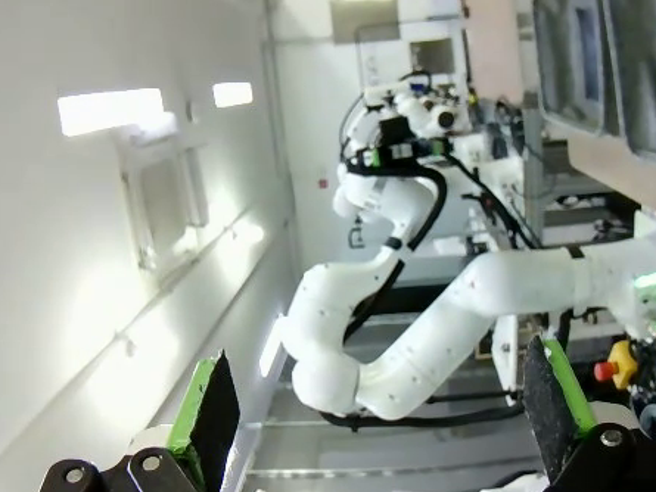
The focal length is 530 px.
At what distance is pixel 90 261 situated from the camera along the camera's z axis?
236.6cm

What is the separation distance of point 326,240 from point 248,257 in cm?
196.7

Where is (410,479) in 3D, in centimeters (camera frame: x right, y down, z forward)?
(56.0, 163.3, 350.0)

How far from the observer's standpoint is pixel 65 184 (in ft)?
7.26

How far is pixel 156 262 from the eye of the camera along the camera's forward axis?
296.7 centimetres

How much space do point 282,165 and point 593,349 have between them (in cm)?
414.4

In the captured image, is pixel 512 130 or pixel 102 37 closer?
pixel 512 130

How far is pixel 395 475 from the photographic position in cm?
356.5

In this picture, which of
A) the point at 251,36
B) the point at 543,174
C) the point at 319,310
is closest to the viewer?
the point at 319,310

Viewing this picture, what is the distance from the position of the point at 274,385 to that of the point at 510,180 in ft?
11.06

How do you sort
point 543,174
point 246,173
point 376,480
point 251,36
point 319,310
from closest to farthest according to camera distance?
point 319,310, point 543,174, point 376,480, point 246,173, point 251,36

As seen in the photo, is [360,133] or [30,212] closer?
[360,133]

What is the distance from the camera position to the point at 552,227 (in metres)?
2.17

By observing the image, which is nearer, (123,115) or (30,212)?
(30,212)

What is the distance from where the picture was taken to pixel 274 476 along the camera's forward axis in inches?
146.73

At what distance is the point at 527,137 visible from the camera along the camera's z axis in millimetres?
1787

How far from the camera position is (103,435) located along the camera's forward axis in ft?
7.43

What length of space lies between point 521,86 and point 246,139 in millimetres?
3413

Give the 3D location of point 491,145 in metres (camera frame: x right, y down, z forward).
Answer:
(0.735, -0.451, 2.325)

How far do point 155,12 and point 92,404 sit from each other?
2.41 metres

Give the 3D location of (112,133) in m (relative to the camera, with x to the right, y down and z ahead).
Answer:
(-1.131, -0.578, 2.635)

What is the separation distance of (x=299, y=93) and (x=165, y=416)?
428.8 centimetres

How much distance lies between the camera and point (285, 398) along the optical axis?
4492 mm
